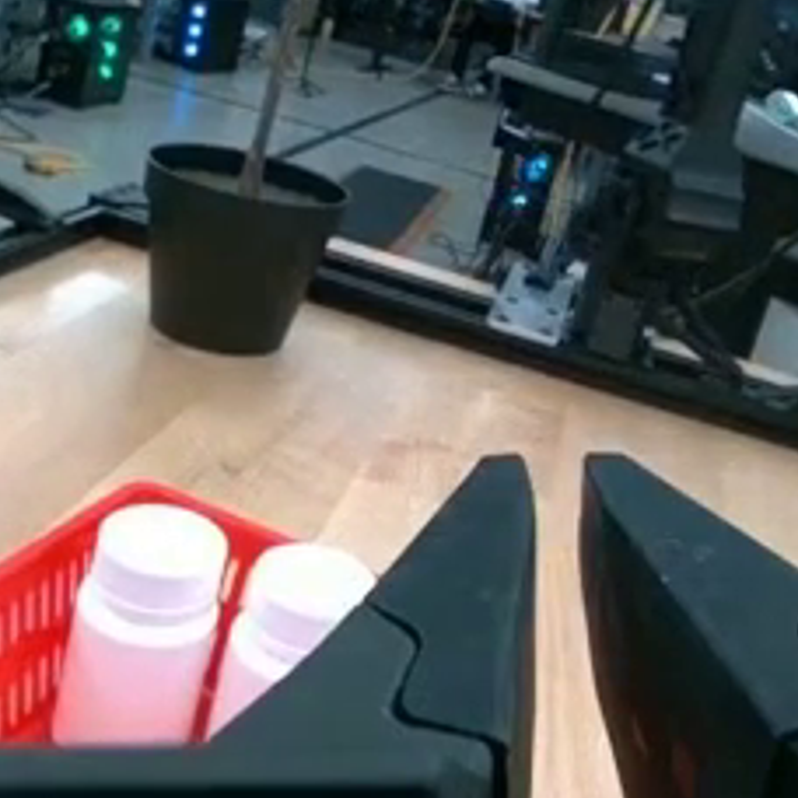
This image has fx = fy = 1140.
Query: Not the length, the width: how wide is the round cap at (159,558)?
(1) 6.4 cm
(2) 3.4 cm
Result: (2) 3.4 cm
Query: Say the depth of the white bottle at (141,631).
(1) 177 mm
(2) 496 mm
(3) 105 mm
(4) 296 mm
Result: (4) 296 mm
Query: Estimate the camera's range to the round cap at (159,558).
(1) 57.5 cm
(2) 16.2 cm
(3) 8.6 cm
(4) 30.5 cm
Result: (4) 30.5 cm
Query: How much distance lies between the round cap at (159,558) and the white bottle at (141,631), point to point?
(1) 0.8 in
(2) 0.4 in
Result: (1) 0.8 in
